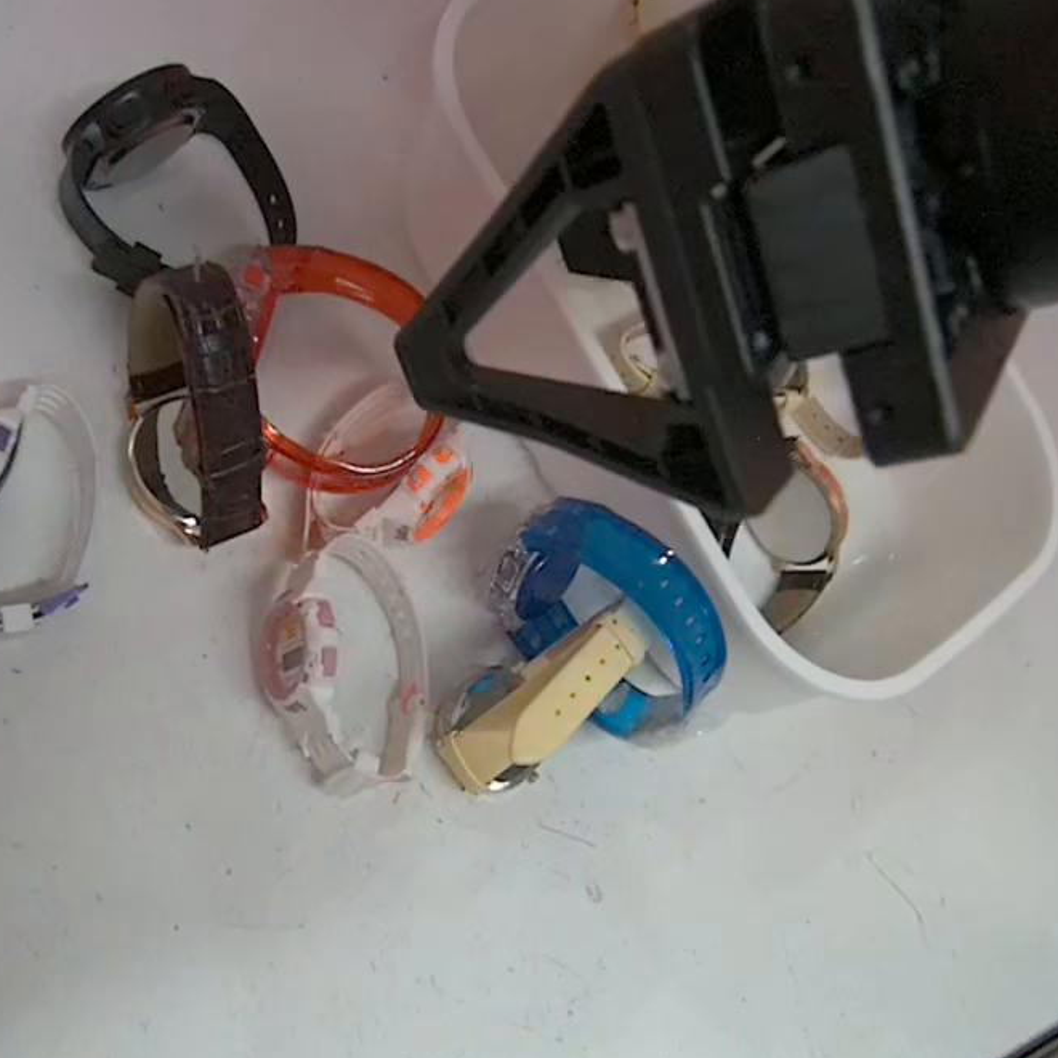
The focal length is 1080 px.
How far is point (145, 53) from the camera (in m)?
0.358
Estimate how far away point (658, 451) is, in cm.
20.8
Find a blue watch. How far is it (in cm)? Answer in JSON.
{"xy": [579, 534], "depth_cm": 31.5}
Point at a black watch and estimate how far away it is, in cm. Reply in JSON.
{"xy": [173, 108], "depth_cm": 30.2}
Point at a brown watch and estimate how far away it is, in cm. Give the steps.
Pixel: (194, 327)
Edge pixels: (190, 265), (202, 547)
Size in pixels = √((202 - 190)² + (547 - 265)²) = 282 px
Actual size ≈ 7.2 cm
Depth = focal length · actual size / size in pixels = 1080 · 7.2 / 282 = 27.6 cm
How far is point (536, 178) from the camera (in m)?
0.200
